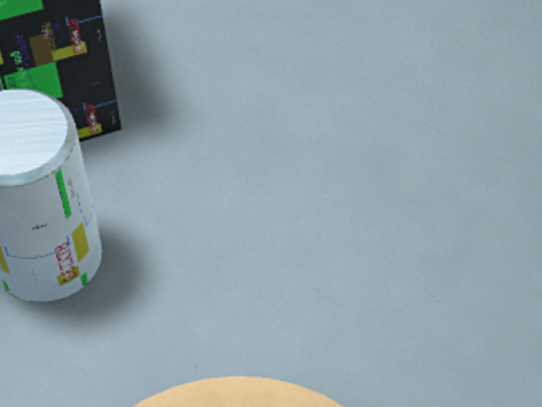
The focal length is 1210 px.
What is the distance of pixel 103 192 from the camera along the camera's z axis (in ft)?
2.54

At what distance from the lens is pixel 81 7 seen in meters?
0.71

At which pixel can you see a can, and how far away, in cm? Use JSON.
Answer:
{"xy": [28, 193], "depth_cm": 63.9}

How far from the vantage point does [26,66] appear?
0.73 meters

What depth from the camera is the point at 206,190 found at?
0.78m

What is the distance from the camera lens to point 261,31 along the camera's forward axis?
0.86 metres

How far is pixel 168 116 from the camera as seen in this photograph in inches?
32.00
